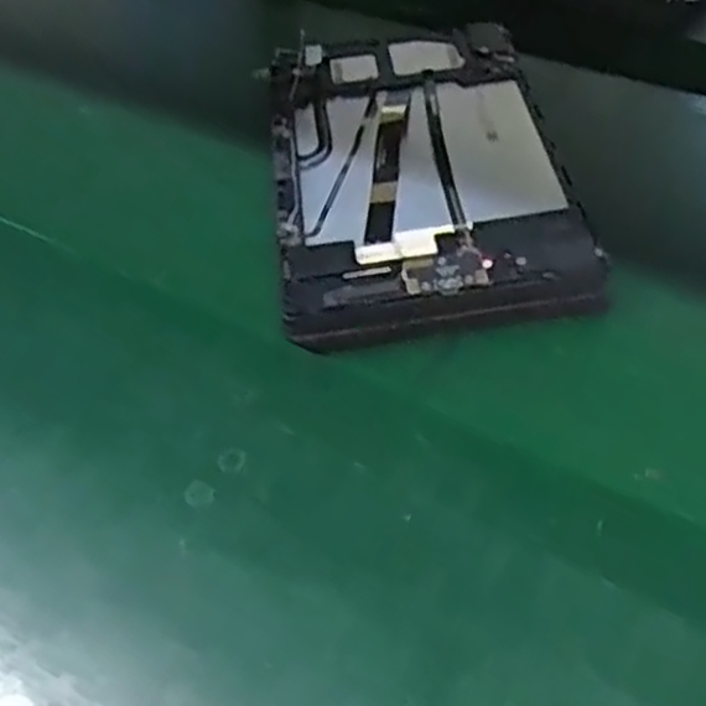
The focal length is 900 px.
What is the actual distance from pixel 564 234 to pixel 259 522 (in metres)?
0.192

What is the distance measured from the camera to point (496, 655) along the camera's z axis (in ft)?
1.030

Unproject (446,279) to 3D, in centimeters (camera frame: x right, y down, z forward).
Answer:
(4.3, -3.4, 40.8)

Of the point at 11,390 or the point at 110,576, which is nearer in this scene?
the point at 110,576

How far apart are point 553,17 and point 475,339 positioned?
1.073 ft

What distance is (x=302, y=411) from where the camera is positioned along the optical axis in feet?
1.293

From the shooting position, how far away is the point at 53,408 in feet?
1.354

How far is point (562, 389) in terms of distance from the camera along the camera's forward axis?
410 mm

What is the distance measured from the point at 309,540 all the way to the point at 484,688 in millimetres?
88

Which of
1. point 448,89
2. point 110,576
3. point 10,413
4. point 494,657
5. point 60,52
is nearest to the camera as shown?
point 494,657

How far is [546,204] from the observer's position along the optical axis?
438 millimetres

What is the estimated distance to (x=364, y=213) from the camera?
457 mm

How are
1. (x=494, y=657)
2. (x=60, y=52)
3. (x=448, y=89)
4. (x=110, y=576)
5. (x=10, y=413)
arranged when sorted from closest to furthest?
(x=494, y=657) < (x=110, y=576) < (x=10, y=413) < (x=448, y=89) < (x=60, y=52)

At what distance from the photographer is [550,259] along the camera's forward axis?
411 millimetres

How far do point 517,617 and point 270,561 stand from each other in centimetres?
9.5

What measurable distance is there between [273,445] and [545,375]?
12.9 centimetres

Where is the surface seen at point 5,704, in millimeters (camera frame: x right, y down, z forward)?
(-118, 120, 328)

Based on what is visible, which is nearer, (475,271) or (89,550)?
(89,550)

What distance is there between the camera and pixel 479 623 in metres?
0.322

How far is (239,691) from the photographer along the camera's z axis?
1.046 ft

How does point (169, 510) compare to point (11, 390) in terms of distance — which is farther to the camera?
point (11, 390)

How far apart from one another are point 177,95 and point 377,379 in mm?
1428

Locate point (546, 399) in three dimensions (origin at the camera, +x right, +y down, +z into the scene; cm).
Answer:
(8.9, 2.1, 40.7)
